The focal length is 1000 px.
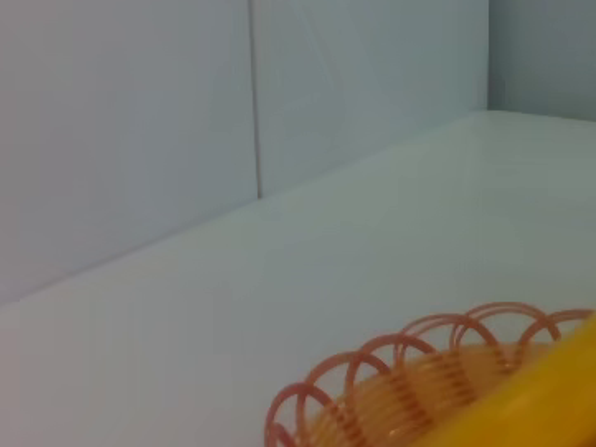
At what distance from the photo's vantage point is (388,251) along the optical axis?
0.63 metres

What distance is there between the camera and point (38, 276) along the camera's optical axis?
0.58 metres

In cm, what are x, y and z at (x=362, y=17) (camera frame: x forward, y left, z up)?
(79.1, -5.1, 16.4)

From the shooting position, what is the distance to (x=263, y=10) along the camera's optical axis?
0.69 m

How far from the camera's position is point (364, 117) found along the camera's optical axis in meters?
0.82

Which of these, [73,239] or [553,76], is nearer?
[73,239]

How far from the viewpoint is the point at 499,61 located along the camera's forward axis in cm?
101.2

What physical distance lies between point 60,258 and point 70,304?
0.04 meters

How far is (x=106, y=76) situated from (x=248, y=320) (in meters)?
0.17

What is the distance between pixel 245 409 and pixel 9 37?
0.761 ft

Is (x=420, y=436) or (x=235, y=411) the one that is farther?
(x=235, y=411)

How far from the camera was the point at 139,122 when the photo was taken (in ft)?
2.02

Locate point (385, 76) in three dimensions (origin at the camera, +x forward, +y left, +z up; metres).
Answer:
(0.838, -0.073, 0.124)

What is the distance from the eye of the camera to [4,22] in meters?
0.53

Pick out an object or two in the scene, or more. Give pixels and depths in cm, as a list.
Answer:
- basket (332, 436): 35.6 cm

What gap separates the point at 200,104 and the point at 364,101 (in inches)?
7.87

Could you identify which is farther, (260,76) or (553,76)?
(553,76)

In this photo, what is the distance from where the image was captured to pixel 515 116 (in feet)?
3.20
